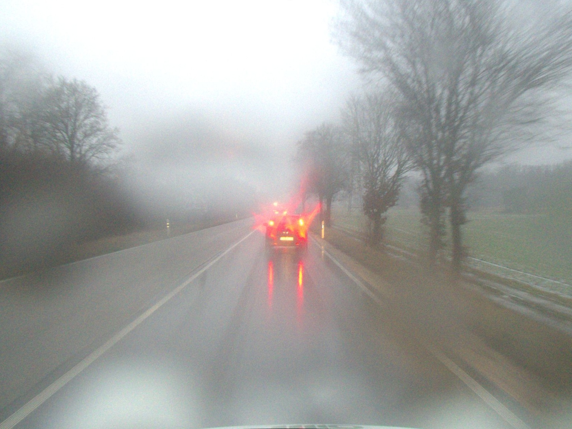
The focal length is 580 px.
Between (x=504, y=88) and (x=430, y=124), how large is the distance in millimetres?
2822

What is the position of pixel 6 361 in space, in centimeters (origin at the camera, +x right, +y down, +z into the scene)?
(-286, 144, 594)

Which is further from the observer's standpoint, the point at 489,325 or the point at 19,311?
the point at 19,311

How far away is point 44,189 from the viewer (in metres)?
25.4

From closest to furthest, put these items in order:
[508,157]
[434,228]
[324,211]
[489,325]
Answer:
[489,325]
[508,157]
[434,228]
[324,211]

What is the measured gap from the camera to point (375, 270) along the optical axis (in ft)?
51.6

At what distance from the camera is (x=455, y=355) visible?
6.44m

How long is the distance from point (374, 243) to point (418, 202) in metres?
12.1

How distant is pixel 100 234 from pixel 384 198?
16.7 meters

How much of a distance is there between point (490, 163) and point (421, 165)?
11.3 feet

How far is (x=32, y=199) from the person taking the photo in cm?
2300

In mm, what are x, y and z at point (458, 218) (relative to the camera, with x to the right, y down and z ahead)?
(6016, 127, 20167)

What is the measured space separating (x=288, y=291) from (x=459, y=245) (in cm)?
635

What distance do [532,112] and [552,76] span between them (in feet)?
8.02

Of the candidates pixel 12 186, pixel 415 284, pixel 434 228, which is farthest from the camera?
pixel 12 186

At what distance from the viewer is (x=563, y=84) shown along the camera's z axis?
18.5 meters

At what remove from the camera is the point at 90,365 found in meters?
5.79

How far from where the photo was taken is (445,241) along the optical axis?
22783 mm

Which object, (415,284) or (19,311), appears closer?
(19,311)

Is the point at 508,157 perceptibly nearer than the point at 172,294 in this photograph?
No

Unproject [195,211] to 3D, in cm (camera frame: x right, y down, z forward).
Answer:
(-936, -30, 5936)

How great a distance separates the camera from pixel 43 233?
23.1m

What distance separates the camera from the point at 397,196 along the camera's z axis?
3474 centimetres
